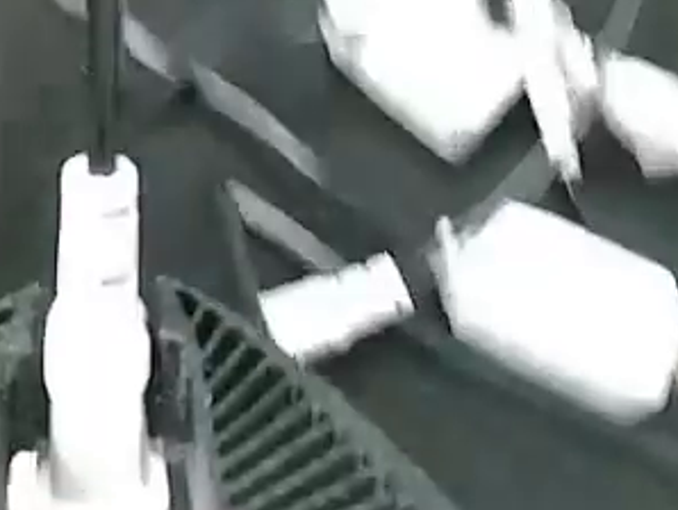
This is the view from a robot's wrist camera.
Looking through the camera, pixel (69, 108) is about 29 cm away.
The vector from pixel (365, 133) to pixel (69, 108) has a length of 8 cm.
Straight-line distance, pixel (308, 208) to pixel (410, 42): 5 cm.
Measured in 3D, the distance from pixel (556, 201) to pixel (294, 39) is 9 cm.
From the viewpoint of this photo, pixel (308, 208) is 28 cm away.
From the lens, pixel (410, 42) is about 29 cm away.
